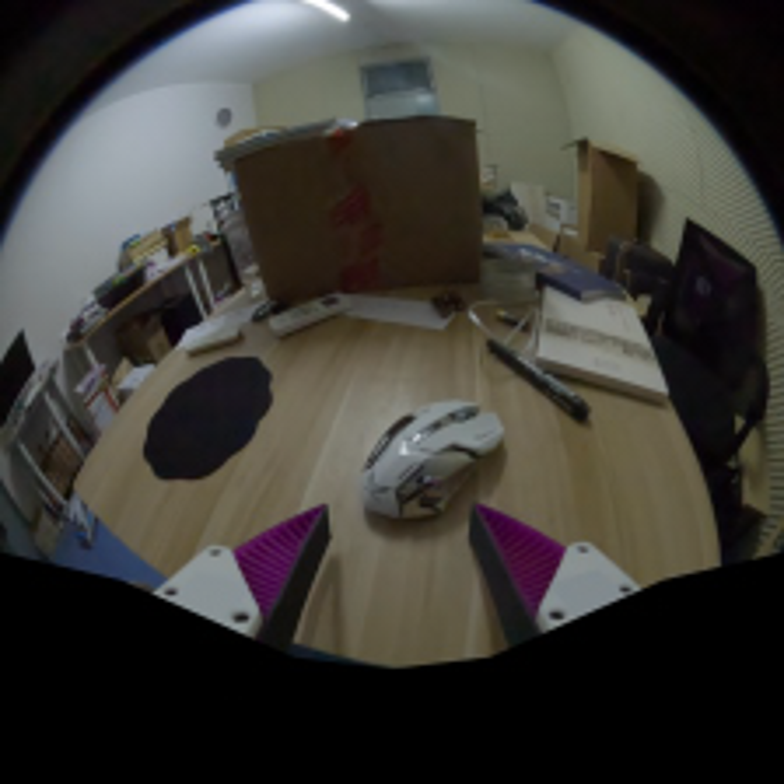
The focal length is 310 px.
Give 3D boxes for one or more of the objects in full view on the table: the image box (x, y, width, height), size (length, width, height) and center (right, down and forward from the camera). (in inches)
white computer mouse: [360, 399, 144, 119], [4.6, 2.3, 1.6], [1.2, 1.9, 8.7] in

